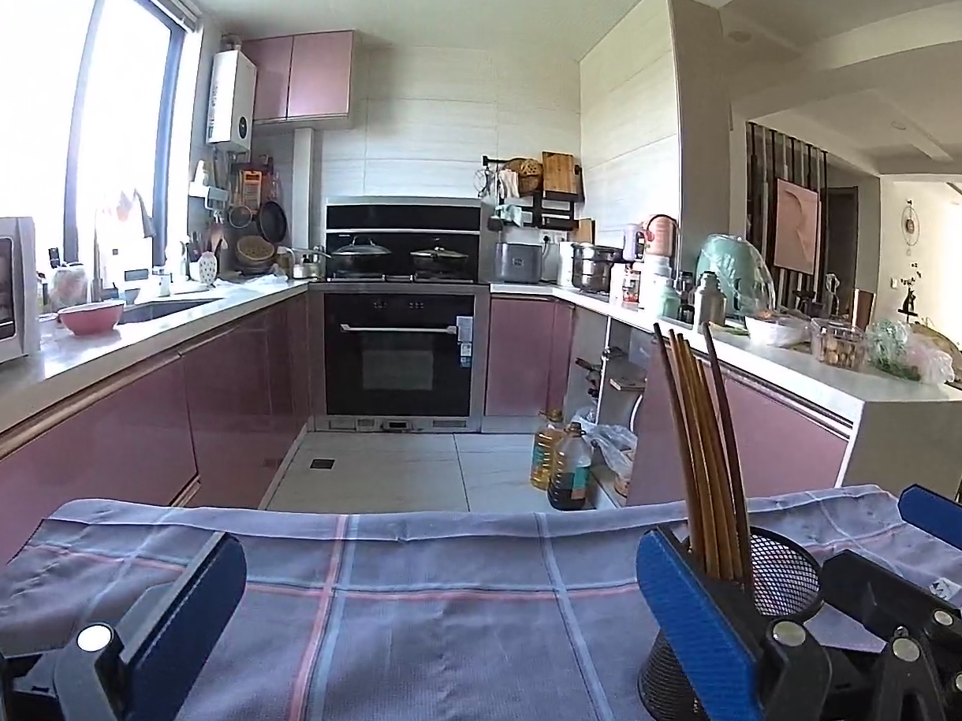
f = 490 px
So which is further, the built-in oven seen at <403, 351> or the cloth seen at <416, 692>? built-in oven
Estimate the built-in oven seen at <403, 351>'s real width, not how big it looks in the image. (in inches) 32
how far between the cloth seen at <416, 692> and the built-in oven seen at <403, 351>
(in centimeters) 226
